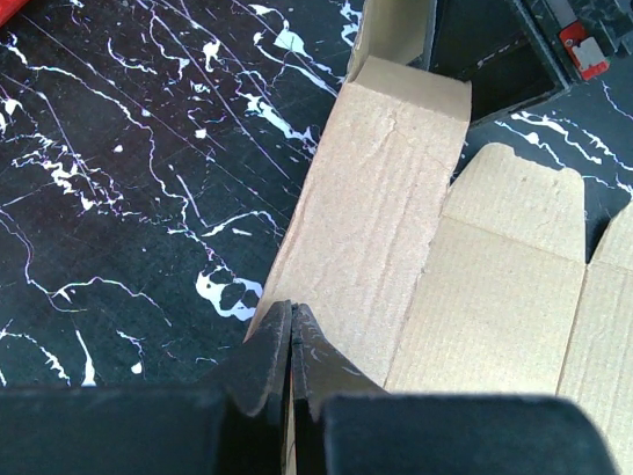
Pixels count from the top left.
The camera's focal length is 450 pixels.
What depth does the camera see the surface at 227,133 at? No need to be exact. Don't use digits.
two hundred sixty-four millimetres
Work out how far the surface at 405,181 is from the camera's viewpoint. No need to be exact. Don't use digits.
one hundred sixty-five millimetres
Find the difference in distance from the camera, the surface at 15,99 versus the surface at 357,100. No need to be exact. Don't use digits.
ninety-four millimetres
What's the distance to the surface at 335,377 from the camera position? No need to be exact. Don't use digits.
eighty-five millimetres
Out of the surface at 326,64 and the surface at 423,199, which one is the farther away?
the surface at 326,64
